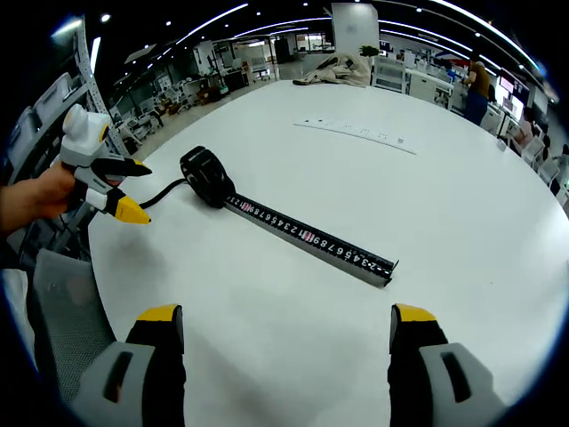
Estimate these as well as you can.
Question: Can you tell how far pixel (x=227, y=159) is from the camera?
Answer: 365 millimetres

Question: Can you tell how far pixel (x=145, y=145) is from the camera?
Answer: 2826 millimetres

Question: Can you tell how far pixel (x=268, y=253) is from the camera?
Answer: 220 millimetres

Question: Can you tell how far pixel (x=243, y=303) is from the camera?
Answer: 185 millimetres

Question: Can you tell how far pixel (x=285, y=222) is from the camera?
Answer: 231 millimetres

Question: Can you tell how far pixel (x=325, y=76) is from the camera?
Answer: 721 millimetres

